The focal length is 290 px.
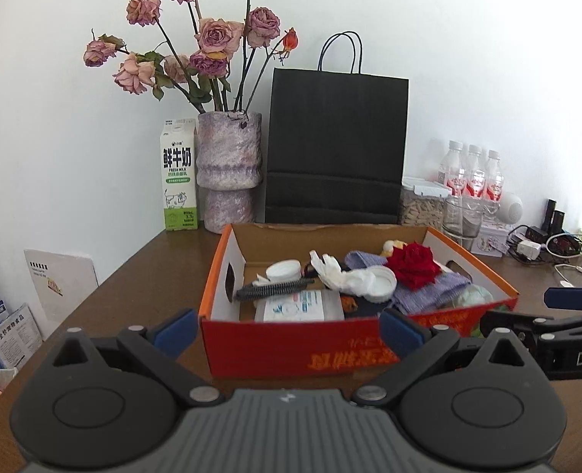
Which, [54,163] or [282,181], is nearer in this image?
[282,181]

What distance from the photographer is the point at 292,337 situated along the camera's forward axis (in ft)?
0.692

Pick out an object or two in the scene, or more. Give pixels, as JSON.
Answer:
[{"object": "bouquet", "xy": [199, 49]}, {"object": "leaflets", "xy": [8, 336]}]

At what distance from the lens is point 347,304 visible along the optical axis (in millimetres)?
276

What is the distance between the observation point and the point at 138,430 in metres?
0.041

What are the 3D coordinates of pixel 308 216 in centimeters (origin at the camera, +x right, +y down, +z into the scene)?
(3.4, -3.8, 53.9)

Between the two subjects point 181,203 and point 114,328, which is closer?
point 114,328

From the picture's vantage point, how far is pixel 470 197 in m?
0.562

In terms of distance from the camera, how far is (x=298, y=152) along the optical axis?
1.654 feet

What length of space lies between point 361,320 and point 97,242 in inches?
32.27

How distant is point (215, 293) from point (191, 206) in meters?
0.367

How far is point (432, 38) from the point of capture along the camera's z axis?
0.487 meters

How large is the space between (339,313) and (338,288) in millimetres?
38

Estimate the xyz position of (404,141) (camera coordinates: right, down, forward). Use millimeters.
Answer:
(207, -173, 471)

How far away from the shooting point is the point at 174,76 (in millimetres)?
471

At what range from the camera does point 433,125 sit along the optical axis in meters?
0.566

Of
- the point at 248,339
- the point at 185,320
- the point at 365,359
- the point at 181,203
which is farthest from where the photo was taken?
the point at 181,203

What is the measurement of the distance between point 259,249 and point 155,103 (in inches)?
18.36
